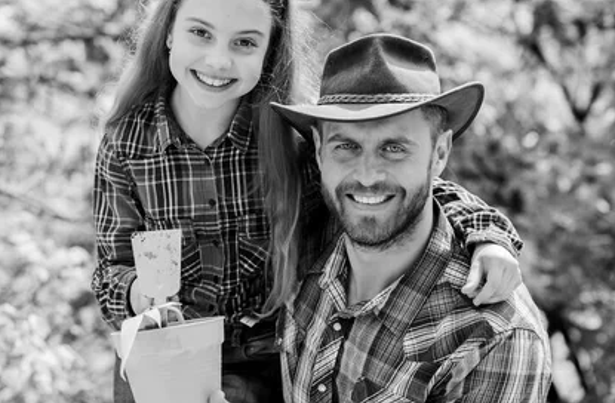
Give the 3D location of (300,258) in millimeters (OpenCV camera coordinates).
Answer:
(-16, 123, 2316)

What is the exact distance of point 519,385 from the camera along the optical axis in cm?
200

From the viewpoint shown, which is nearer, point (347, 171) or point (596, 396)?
point (347, 171)

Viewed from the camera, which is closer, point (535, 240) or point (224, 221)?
point (224, 221)

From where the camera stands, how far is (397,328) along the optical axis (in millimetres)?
2112

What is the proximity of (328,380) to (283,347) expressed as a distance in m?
0.14

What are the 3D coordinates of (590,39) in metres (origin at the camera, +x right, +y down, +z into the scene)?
(1.41, -0.81, 5.29)

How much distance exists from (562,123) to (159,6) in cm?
312

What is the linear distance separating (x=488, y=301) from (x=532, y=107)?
3.08 meters

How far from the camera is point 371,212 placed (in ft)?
6.80

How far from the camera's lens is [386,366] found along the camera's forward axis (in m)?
2.10

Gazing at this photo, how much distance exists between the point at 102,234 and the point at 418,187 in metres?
0.71

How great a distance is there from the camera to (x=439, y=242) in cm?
219

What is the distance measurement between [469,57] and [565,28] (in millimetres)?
508

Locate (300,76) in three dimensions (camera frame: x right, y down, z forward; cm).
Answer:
(-2, -27, 234)

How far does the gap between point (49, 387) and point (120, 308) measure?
128 centimetres

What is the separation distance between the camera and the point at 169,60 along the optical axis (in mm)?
2286

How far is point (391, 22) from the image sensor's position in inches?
184

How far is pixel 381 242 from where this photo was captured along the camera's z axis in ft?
6.89

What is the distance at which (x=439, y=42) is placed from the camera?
4924mm

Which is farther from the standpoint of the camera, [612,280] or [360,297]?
[612,280]
